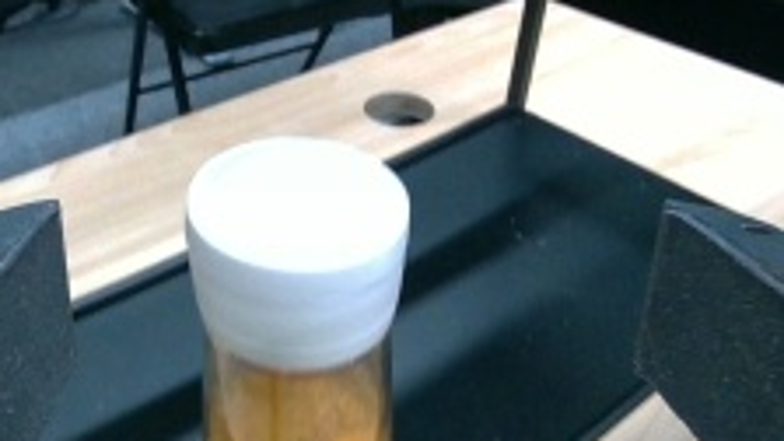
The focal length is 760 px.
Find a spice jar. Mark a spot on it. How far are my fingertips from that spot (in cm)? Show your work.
Where the fingertips would meet: pixel (365, 255), depth ≈ 11.2 cm
Spice jar: pixel (299, 204), depth ≈ 18.9 cm
Forward = object depth − fingertip depth = 18.9 − 11.2 = 7.7 cm
Right of the fingertips ≈ -1.0 cm
Down from the fingertips ≈ -1.1 cm
Straight-line distance = √(forward² + right² + down²) = √(7.7² + (-1.0)² + (-1.1)²) = 7.8 cm
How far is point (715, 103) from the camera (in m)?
0.54
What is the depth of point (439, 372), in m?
0.33
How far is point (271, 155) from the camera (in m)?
0.21
